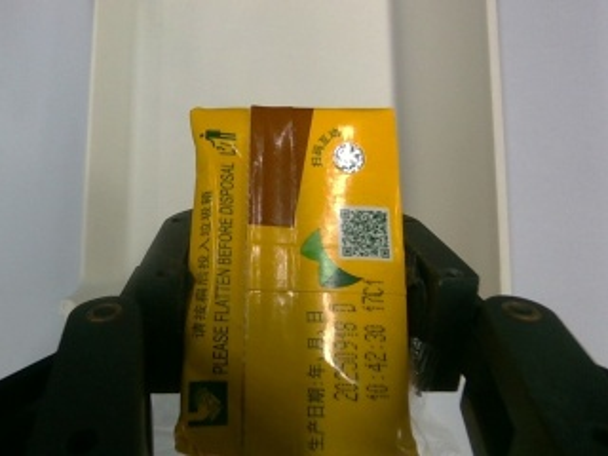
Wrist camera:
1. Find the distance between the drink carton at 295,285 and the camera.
The depth is 0.078 meters.
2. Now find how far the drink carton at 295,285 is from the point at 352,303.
They're about 0.011 meters apart.
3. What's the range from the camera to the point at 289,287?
I'd estimate 0.078 meters.
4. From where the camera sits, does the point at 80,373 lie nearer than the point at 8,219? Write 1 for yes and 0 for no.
1
